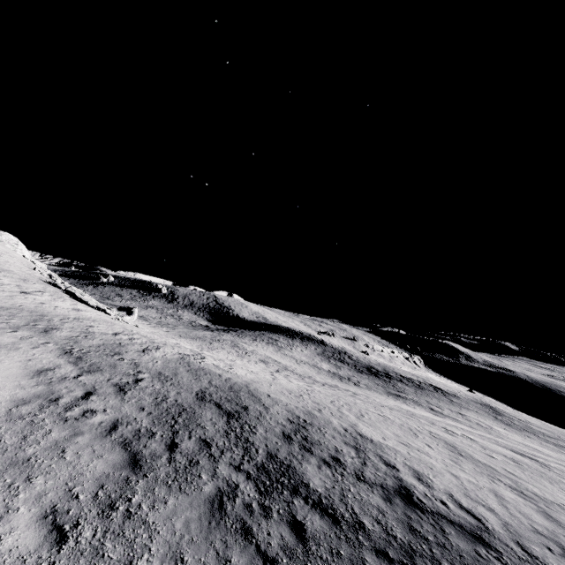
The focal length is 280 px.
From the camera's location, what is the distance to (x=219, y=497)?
693 cm

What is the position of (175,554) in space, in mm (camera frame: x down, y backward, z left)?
(5152, -5344, 2029)

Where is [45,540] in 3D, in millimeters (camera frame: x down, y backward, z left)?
(4563, -4992, 4189)

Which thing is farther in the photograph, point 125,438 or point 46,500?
point 125,438

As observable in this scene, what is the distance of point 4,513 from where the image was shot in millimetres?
5223

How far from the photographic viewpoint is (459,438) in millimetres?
17234

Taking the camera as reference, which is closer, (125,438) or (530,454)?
(125,438)

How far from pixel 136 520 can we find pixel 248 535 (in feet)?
7.76

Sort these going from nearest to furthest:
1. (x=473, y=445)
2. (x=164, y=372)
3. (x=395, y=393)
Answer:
(x=164, y=372), (x=473, y=445), (x=395, y=393)

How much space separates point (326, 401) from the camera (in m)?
17.1

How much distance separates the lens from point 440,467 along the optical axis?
1104 centimetres

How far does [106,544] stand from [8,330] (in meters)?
11.8

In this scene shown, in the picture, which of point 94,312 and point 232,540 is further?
point 94,312

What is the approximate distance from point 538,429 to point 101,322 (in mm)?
64179

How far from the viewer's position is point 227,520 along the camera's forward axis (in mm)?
6359

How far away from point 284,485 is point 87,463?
5076 mm

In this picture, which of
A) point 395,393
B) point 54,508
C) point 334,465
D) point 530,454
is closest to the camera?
point 54,508

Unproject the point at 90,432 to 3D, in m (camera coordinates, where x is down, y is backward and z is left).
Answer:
(4.24, -8.00, 5.44)

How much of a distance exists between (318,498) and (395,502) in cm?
239

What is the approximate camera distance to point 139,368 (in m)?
13.2

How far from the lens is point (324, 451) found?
33.0ft

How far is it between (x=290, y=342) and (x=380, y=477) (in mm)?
66615

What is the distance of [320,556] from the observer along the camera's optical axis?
603 centimetres
